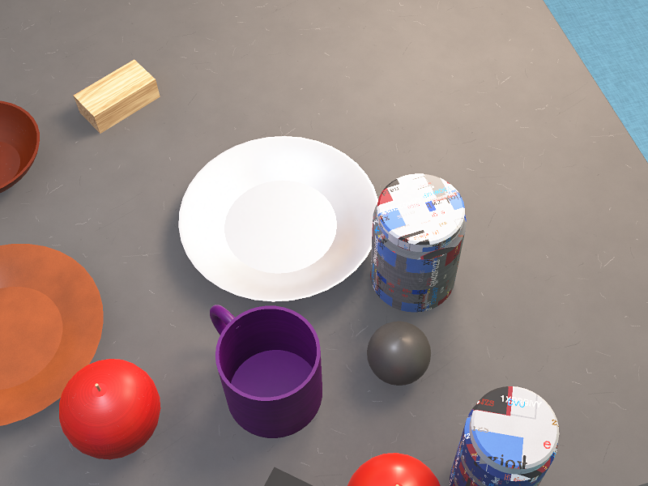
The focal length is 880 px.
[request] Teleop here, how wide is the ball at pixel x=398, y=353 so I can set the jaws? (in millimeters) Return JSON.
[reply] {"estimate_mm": 55}
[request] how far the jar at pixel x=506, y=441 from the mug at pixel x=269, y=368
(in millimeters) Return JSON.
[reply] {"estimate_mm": 255}
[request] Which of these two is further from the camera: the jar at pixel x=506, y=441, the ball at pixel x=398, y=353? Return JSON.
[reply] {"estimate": "ball"}
